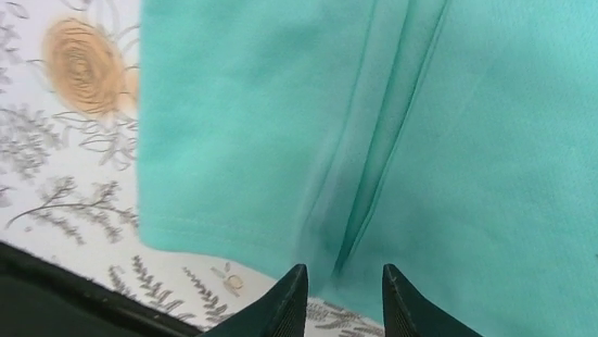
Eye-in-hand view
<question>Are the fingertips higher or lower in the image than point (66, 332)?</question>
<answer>The fingertips are higher in the image.</answer>
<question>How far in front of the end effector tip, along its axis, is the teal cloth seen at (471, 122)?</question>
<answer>Around 41 mm to go.</answer>
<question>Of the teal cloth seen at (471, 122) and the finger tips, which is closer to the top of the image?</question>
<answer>The teal cloth seen at (471, 122) is nearer the top of the image than the finger tips.</answer>
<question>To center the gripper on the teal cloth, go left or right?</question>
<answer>It's right for the teal cloth.</answer>
